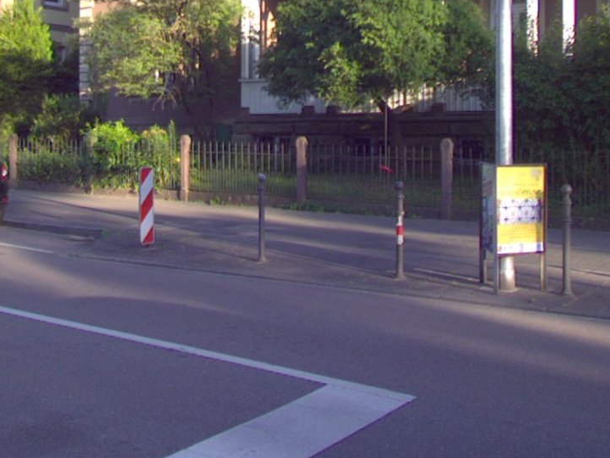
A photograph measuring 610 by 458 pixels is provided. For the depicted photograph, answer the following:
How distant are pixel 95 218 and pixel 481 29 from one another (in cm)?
789

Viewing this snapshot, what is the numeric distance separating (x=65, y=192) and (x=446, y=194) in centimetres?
896

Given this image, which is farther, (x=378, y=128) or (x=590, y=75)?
(x=378, y=128)

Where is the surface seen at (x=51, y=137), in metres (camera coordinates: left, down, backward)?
(7.62, -2.62, -24.62)

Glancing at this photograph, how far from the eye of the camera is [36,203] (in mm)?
17639

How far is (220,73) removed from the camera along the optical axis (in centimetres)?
2195

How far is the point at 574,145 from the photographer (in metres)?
15.0

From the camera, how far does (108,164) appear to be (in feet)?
61.1

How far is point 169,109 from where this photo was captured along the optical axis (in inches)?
842

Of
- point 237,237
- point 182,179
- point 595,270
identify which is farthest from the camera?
point 182,179

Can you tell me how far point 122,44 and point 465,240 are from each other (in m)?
10.9

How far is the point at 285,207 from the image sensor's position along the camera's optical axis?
16297mm

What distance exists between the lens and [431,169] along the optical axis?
18.8m

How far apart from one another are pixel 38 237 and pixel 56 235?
829mm

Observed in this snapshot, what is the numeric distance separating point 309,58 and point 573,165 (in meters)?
4.93

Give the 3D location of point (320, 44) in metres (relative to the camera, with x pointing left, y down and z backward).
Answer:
(-0.30, -3.32, -15.65)

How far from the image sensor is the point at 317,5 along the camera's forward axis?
16503mm

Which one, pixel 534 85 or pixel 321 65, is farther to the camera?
pixel 321 65

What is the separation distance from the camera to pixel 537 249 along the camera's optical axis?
894 cm

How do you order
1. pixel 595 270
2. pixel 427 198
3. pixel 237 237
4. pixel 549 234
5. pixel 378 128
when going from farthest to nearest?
pixel 378 128 > pixel 427 198 > pixel 237 237 > pixel 595 270 > pixel 549 234

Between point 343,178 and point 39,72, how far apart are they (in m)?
13.6

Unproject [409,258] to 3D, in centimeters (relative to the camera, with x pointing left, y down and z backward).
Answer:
(-128, 33, -1096)

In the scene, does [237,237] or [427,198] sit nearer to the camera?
[237,237]
